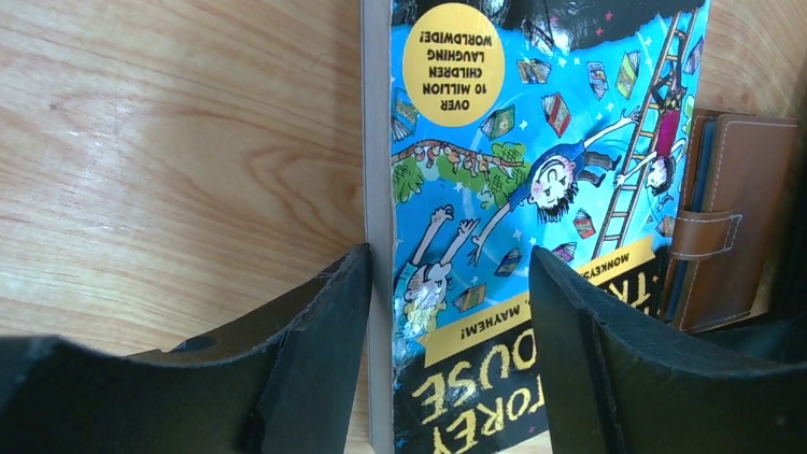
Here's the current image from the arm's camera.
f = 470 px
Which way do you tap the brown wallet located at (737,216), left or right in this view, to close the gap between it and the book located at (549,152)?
left

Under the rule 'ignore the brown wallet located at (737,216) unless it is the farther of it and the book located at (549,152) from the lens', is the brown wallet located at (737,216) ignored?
no

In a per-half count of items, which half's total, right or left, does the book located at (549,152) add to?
right

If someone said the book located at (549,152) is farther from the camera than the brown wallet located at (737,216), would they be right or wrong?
wrong

